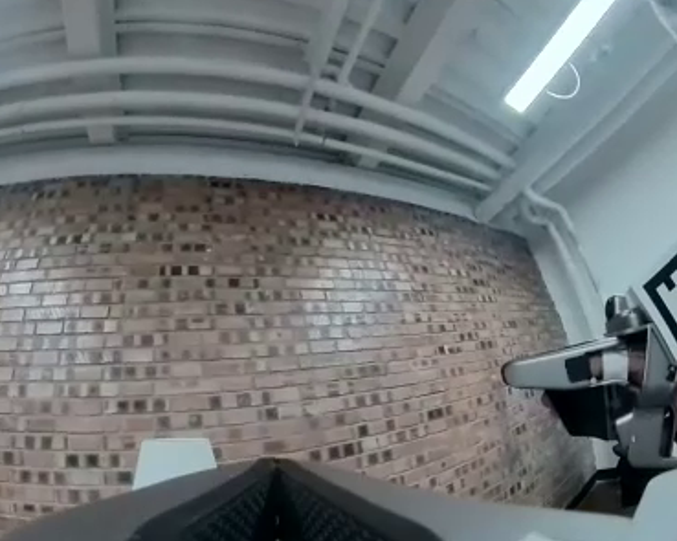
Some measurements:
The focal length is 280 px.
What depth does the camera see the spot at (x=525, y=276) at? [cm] The spot at (x=525, y=276) sits about 240.1 centimeters away.
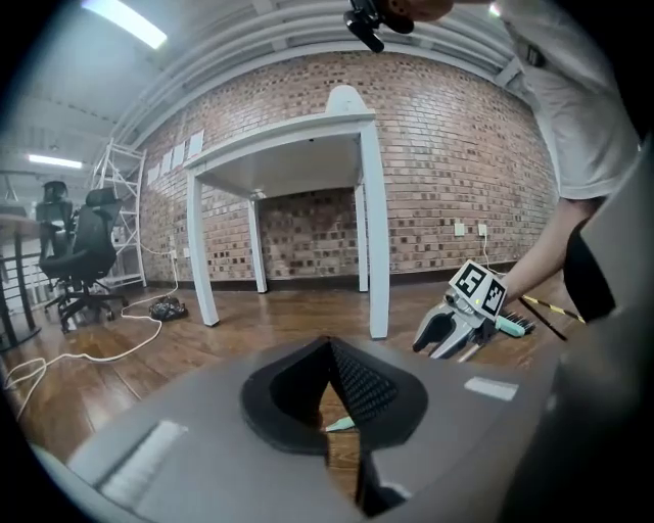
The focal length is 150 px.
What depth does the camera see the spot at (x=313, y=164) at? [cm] The spot at (x=313, y=164) sits about 63.3 centimeters away.
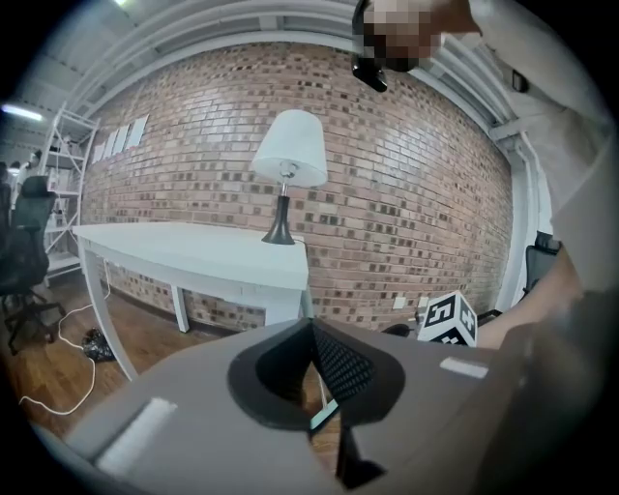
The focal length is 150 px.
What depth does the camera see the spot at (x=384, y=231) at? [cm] The spot at (x=384, y=231) sits about 84.1 centimeters away.
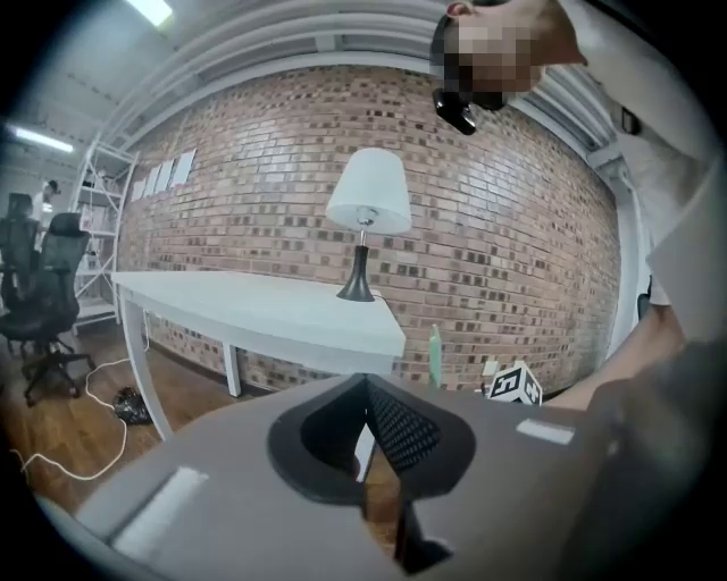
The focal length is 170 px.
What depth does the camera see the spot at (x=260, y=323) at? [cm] The spot at (x=260, y=323) sits about 18.9 centimeters away.
